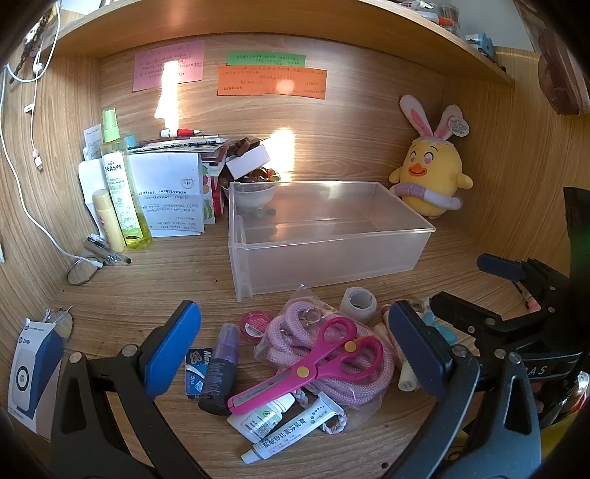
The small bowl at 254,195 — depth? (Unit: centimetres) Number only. 34.5
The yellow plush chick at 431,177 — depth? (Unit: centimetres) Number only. 37.7
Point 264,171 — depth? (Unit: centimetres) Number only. 40.2
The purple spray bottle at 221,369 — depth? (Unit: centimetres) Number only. 14.8
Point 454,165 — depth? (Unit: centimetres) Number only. 35.6
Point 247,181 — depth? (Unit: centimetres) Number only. 37.6
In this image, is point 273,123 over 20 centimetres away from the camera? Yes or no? Yes.
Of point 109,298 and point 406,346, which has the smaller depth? point 406,346
